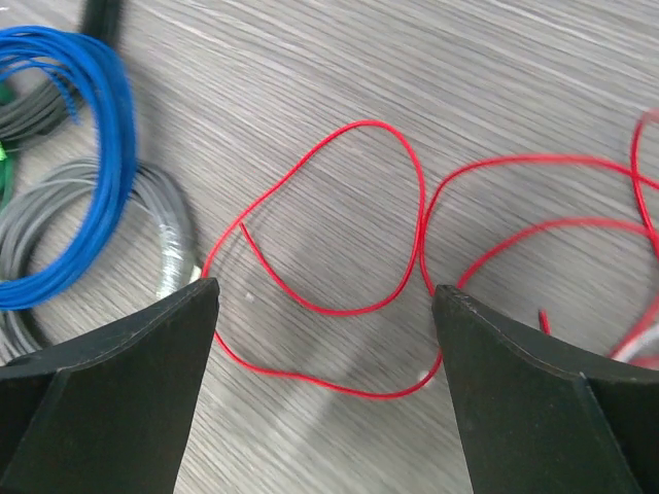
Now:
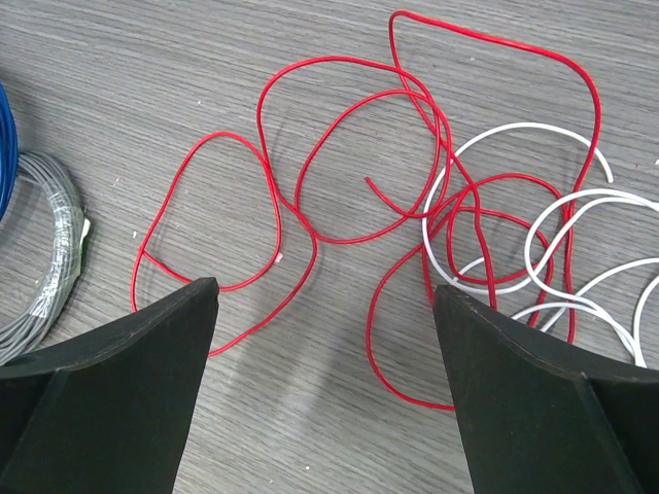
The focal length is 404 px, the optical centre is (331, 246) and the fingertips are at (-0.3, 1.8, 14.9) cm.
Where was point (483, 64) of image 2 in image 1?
out of view
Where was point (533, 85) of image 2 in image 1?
out of view
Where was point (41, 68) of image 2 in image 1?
[172, 66]
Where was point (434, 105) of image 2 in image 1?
out of view
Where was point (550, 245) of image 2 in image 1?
out of view
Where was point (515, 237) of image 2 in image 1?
out of view
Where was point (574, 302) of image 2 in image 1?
out of view
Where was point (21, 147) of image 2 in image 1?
[135, 157]
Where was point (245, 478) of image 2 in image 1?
out of view
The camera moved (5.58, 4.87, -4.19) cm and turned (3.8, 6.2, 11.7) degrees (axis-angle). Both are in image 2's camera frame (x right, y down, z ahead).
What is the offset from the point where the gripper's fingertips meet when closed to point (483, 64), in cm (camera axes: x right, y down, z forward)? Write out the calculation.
Match in image 1: out of view, so can't triangulate
Estimated depth: about 18.9 cm
Right of the camera = (x - centre x) * depth / focal length = (483 - 331) * 18.9 / 404 = 7.1 cm
Down from the camera = (y - centre y) * depth / focal length = (64 - 246) * 18.9 / 404 = -8.5 cm
From the fingertips = (right, down, depth) - fingertips = (7.1, -8.5, 18.9) - (-0.3, 1.8, 14.9) = (7.4, -10.3, 4.0) cm
Between the fingers? no
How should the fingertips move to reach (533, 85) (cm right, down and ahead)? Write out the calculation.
Match in image 1: out of view, so can't triangulate
Estimated depth: about 18.4 cm
Right of the camera = (x - centre x) * depth / focal length = (533 - 331) * 18.4 / 404 = 9.2 cm
Down from the camera = (y - centre y) * depth / focal length = (85 - 246) * 18.4 / 404 = -7.3 cm
From the fingertips = (right, down, depth) - fingertips = (9.2, -7.3, 18.4) - (-0.3, 1.8, 14.9) = (9.5, -9.1, 3.5) cm
Between the fingers? no
